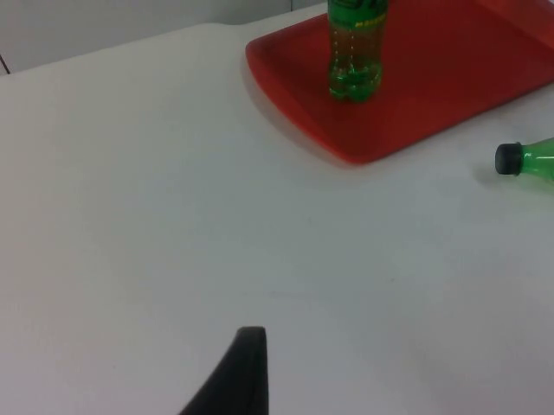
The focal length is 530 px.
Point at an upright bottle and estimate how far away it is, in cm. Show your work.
Location: (355, 51)
Edge pixels: (331, 51), (381, 51)
Span in pixels = 381 - 331 = 50 px
True span ≈ 5.3 cm
Depth = focal length × true span / span in pixels = 530 × 5.3 / 50 = 56.2 cm
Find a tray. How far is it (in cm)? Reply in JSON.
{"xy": [449, 94], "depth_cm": 61.1}
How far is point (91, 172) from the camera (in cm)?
56.6
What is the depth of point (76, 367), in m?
0.425
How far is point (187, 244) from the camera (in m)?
0.497
